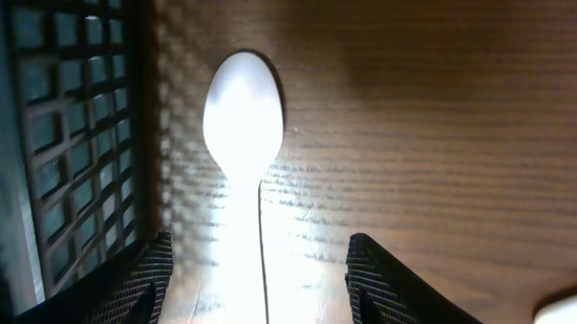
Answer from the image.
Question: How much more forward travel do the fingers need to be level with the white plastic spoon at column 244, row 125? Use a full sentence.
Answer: The gripper's remaining advance to be level with the white plastic spoon at column 244, row 125 is 6.3 centimeters.

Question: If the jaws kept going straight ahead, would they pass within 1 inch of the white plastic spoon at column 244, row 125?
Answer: yes

